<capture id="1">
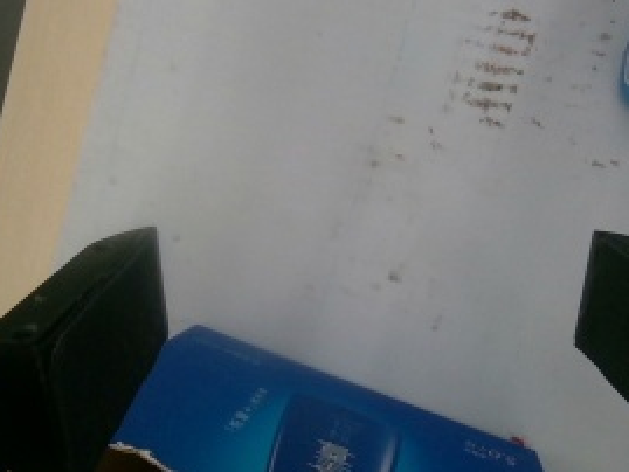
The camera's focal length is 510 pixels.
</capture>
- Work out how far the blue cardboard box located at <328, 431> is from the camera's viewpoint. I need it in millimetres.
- 278 mm
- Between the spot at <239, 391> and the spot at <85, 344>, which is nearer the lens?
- the spot at <85, 344>
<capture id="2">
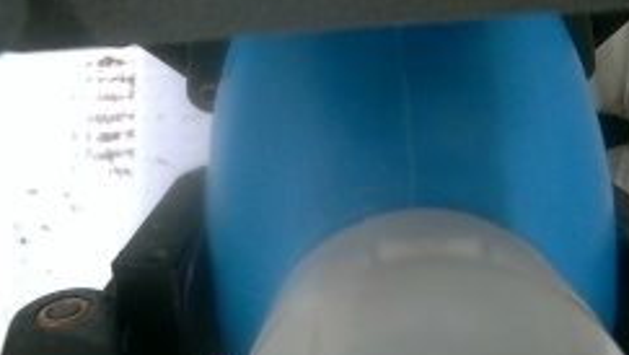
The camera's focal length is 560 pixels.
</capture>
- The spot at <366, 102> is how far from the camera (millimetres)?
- 70 mm
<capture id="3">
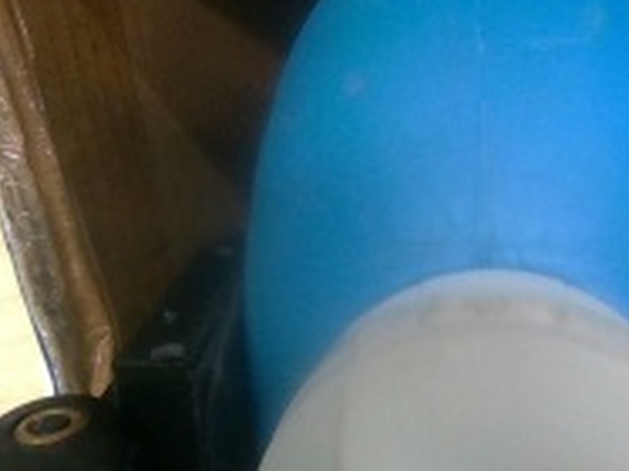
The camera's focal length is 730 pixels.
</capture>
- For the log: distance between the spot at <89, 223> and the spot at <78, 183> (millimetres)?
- 5 mm
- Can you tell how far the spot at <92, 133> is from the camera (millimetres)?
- 93 mm
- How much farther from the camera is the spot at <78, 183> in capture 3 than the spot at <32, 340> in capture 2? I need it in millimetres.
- 25 mm
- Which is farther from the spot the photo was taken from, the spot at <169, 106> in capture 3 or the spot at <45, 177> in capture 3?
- the spot at <169, 106> in capture 3
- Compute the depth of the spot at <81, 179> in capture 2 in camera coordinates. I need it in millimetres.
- 348 mm
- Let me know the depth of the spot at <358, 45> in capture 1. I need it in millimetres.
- 326 mm
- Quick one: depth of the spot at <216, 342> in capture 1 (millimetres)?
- 350 mm
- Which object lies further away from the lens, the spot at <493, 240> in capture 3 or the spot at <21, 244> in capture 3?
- the spot at <21, 244> in capture 3
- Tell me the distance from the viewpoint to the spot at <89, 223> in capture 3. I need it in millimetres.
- 90 mm
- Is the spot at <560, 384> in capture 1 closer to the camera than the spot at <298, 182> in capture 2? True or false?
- false
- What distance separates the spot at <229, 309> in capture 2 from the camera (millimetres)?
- 77 mm
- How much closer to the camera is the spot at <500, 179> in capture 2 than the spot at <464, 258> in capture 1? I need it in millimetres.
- 259 mm
